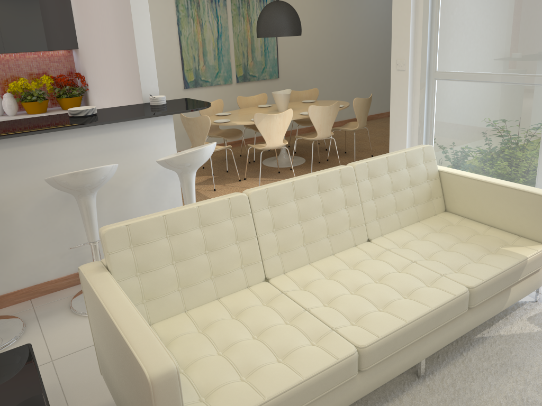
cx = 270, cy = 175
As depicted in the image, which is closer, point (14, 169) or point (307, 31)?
point (14, 169)

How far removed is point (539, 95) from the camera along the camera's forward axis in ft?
13.7

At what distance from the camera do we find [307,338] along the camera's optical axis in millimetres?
2102

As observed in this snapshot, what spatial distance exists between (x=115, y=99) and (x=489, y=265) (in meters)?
3.87

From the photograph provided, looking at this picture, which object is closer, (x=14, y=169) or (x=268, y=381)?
(x=268, y=381)

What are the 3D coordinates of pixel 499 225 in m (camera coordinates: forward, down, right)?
(3.07, 0.33, 1.50)

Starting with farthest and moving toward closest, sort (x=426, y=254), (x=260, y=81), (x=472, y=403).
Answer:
1. (x=260, y=81)
2. (x=426, y=254)
3. (x=472, y=403)

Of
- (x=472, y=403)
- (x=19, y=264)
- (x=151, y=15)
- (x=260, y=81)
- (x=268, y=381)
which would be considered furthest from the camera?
(x=260, y=81)

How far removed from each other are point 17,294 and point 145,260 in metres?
1.68

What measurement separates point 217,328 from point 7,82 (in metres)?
4.96

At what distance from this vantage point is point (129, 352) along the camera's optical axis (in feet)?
5.33

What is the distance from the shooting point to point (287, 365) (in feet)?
6.34

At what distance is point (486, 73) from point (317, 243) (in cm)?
288

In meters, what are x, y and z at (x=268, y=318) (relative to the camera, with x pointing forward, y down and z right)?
(2.24, 0.69, -0.01)

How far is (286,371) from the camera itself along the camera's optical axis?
6.20 feet

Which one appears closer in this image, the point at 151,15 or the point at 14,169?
the point at 14,169

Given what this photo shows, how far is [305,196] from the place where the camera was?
2.75 meters

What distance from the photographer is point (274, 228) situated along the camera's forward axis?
2.63m

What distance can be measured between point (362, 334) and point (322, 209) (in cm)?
89

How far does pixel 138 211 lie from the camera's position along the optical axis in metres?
3.71

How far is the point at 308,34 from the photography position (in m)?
8.06

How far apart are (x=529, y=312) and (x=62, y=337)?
291 cm

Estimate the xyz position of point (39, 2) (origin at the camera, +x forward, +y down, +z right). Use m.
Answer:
(5.42, -2.00, -2.67)
